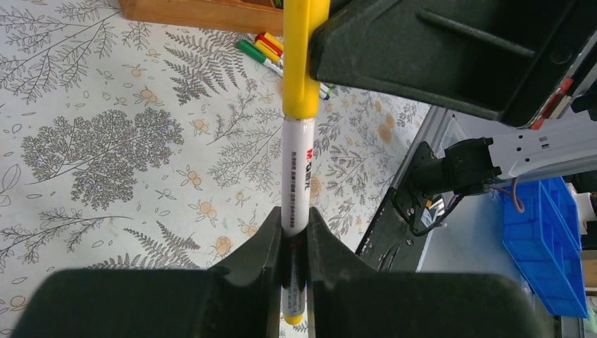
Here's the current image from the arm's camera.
- the spot at pixel (x=455, y=186) z distance from camera: 49.5 centimetres
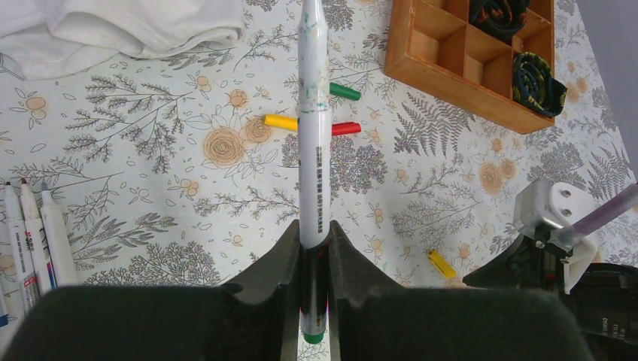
- the spot at pixel (x=159, y=278) z distance from camera: 28.5 centimetres
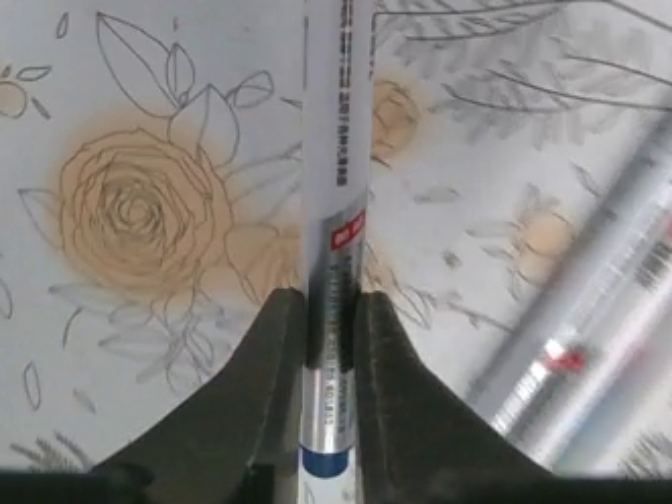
- the spot at pixel (x=130, y=110) z distance from camera: 18.7 centimetres
